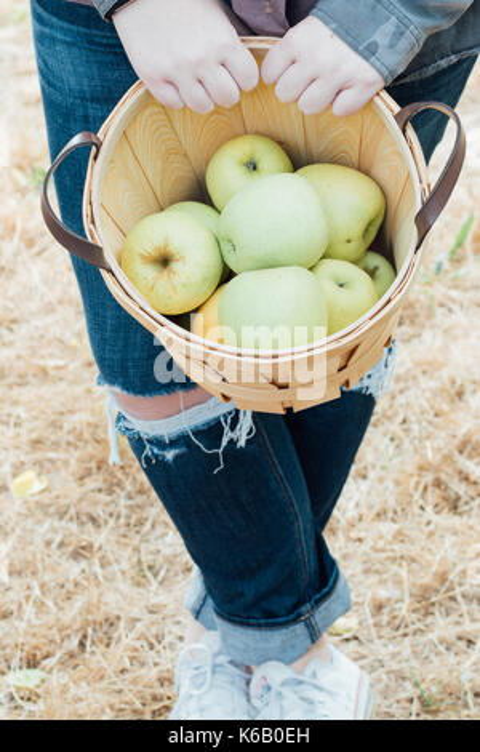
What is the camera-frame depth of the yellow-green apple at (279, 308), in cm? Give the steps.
Opposite edges: (217, 310), (327, 310)
Real span parallel to the image plane ≈ 7.5 cm
Span in the image = 327 - 217 = 110 px
Focal length ≈ 1730 px
Depth = focal length * real span / span in the image = 1730 * 7.5 / 110 = 118.0 cm
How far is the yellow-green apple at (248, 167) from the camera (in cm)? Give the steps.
Opposite edges: (206, 190), (283, 148)
Real span parallel to the image plane ≈ 6.4 cm
Span in the image = sqrt((283 - 206)^2 + (190 - 148)^2) = 88 px
Depth = focal length * real span / span in the image = 1730 * 6.4 / 88 = 125.8 cm
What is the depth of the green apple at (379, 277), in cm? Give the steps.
Opposite edges: (366, 252), (388, 289)
Real span parallel to the image plane ≈ 3.2 cm
Span in the image = sqrt((388 - 366)^2 + (289 - 252)^2) = 43 px
Depth = focal length * real span / span in the image = 1730 * 3.2 / 43 = 128.7 cm
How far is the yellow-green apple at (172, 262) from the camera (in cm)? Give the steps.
Opposite edges: (172, 209), (172, 316)
Real span parallel to the image plane ≈ 7.6 cm
Span in the image = 316 - 209 = 107 px
Depth = focal length * real span / span in the image = 1730 * 7.6 / 107 = 122.9 cm
